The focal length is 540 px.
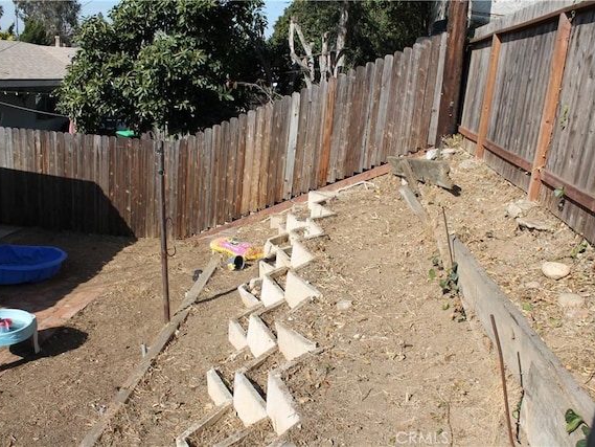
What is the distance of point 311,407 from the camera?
10.4 feet

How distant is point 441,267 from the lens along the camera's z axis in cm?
455

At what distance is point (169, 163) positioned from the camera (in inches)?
343

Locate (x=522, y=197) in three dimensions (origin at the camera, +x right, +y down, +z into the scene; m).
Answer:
(2.08, -0.24, 5.01)

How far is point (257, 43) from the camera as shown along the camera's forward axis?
15404 mm

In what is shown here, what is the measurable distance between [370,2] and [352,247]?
45.4 ft

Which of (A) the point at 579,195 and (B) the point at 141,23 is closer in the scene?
(A) the point at 579,195

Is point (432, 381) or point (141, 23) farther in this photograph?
point (141, 23)

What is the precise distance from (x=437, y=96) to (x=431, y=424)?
577cm

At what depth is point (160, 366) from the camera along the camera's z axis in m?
5.08

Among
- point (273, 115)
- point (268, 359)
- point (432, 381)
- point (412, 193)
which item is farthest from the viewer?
point (273, 115)

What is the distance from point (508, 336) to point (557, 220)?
1578 millimetres

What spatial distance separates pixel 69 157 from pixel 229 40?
428 centimetres

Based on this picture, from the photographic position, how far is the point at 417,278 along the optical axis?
459 cm

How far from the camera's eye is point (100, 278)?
7643mm

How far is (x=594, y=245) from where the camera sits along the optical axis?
3.63 m

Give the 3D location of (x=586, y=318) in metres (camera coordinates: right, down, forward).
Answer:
(1.71, 0.56, 3.19)

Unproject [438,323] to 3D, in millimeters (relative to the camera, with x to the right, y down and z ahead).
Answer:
(1014, 721, 3884)

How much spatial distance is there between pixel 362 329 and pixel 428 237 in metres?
1.52

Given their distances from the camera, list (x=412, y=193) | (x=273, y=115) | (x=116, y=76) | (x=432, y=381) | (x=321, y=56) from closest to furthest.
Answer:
1. (x=432, y=381)
2. (x=412, y=193)
3. (x=273, y=115)
4. (x=116, y=76)
5. (x=321, y=56)

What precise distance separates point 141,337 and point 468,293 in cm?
366

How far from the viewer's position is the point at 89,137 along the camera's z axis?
908 cm
